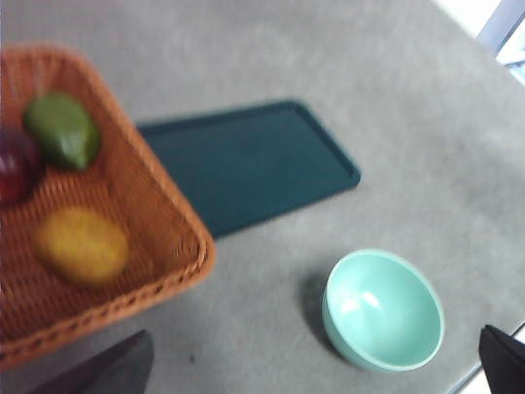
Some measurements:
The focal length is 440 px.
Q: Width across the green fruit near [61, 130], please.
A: About 5.0 cm.
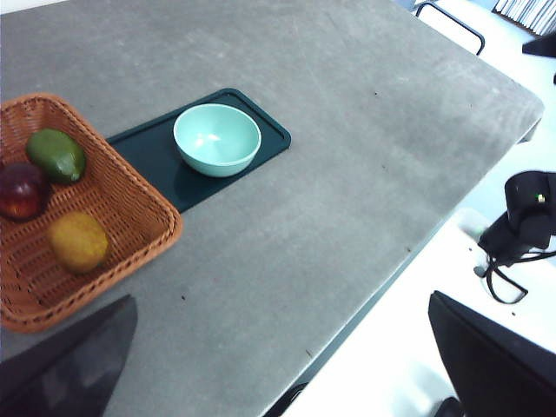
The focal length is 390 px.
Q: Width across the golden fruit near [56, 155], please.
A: About 4.9 cm.
